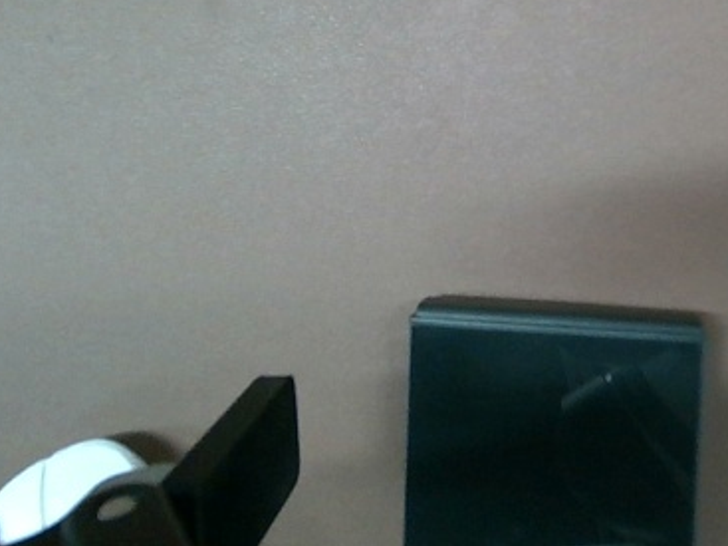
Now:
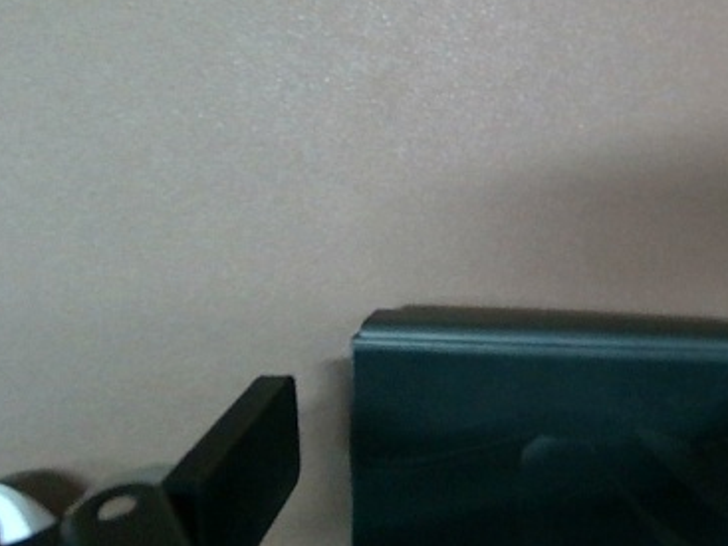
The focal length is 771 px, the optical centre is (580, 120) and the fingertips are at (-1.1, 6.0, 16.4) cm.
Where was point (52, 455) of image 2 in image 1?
[148, 419]
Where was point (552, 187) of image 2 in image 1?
[568, 200]
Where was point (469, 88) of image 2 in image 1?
[500, 116]
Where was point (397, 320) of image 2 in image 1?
[446, 304]
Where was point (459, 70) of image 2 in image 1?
[491, 101]
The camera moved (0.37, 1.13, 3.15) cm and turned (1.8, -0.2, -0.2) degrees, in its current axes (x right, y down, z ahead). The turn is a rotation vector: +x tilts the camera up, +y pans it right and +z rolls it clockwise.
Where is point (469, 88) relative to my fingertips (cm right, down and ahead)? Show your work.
Match in image 1: (500, 116)
Lens distortion: small
Corrected for the turn = (500, 116) rotated by (-1.8, 0.2, 0.2) degrees = (503, 140)
Shift in y = 140 − 88 = 52 px
Pixels from centre = 140 − 120 = 20 px
Depth = (focal length × move down − pixels from centre × move ahead) / shift = (771 × 1.13 − 20 × 3.15) / 52 = (871.23 − 63) / 52 = 808.23 / 52 = 15.5 cm
Right of the camera = (x − centre x) × depth / focal length = (469 − 580) × 15.5 / 771 = -2.2 cm
Down from the camera = (y − centre y) × depth / focal length = (88 − 120) × 15.5 / 771 = -0.6 cm
Offset = (right, down, depth) − fingertips = (-2.2, -0.6, 15.5) − (-1.1, 6.0, 16.4) = (-1.1, -6.6, -0.9) cm
Between the fingers? no
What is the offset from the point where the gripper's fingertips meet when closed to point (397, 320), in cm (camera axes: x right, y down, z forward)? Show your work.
Match in image 1: (446, 304)
Lens distortion: small
Corrected for the turn = (446, 304) rotated by (-1.8, 0.2, 0.2) degrees = (447, 329)
Shift in x = 447 − 397 = 50 px
Pixels from centre = 447 − 580 = -133 px
Depth = (focal length × move right − pixels from centre × move ahead) / shift = (771 × 0.37 − (-133) × 3.15) / 50 = (285.27 − (-418.95)) / 50 = 704.22 / 50 = 14.1 cm
Right of the camera = (x − centre x) × depth / focal length = (397 − 580) × 14.1 / 771 = -3.3 cm
Down from the camera = (y − centre y) × depth / focal length = (320 − 120) × 14.1 / 771 = 3.7 cm
Offset = (right, down, depth) − fingertips = (-3.3, 3.7, 14.1) − (-1.1, 6.0, 16.4) = (-2.2, -2.3, -2.3) cm
Between the fingers? no
